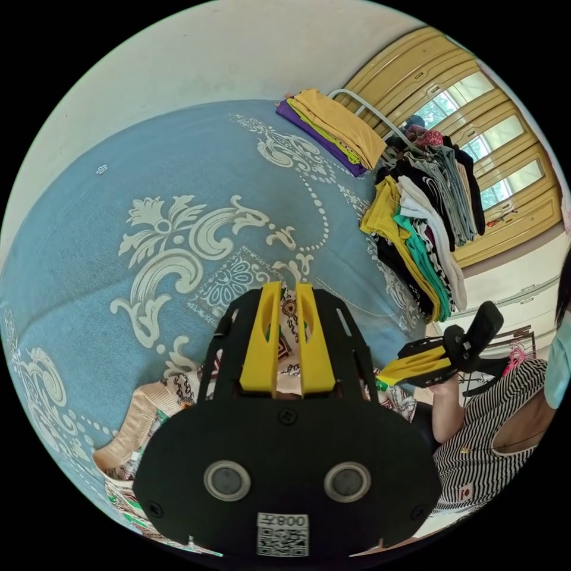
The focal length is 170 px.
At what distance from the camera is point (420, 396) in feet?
1.11

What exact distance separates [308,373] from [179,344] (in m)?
0.17

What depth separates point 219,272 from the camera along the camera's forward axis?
203 mm

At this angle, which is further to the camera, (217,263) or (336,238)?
(336,238)

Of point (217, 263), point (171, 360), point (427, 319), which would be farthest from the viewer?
point (427, 319)

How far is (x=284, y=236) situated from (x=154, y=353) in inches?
9.69

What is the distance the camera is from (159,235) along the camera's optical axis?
17.1 cm

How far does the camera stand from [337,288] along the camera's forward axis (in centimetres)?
28.7

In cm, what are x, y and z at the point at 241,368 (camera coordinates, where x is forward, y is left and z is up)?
(6.7, 2.0, -3.5)

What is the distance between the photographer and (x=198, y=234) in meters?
0.20

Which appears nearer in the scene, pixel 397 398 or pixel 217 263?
pixel 217 263

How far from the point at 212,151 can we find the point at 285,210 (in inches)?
7.81

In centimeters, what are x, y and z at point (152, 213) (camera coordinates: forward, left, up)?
(17.0, 18.6, 10.5)

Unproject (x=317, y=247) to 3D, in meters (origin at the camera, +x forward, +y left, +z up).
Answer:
(0.291, -0.055, 0.076)

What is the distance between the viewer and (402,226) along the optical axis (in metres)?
0.33

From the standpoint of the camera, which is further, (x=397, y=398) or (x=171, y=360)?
(x=397, y=398)

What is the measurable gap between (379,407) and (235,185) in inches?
12.67

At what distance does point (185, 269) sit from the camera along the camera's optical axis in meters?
0.18

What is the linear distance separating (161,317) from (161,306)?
13 mm

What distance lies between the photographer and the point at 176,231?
0.605 feet

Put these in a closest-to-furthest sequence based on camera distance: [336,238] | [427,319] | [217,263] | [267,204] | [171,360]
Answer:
[171,360] < [217,263] < [267,204] < [336,238] < [427,319]

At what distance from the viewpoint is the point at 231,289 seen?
8.08 inches

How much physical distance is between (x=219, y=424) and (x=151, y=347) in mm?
168
